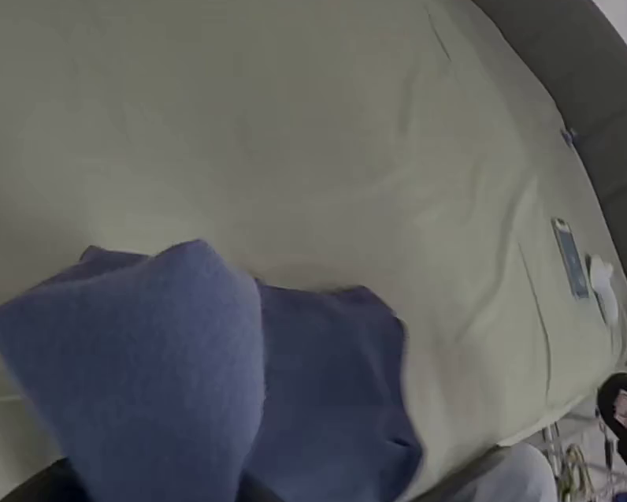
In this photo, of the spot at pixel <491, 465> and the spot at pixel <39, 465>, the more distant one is the spot at pixel <491, 465>.
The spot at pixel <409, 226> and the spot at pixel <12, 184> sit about 38 cm from each other.
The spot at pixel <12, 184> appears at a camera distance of 24 cm.
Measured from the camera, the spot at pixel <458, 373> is 44 cm away.
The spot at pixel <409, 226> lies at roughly 48 cm from the camera.
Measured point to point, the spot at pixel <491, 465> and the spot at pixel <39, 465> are 43 cm apart.
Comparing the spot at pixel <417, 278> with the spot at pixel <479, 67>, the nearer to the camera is the spot at pixel <417, 278>.
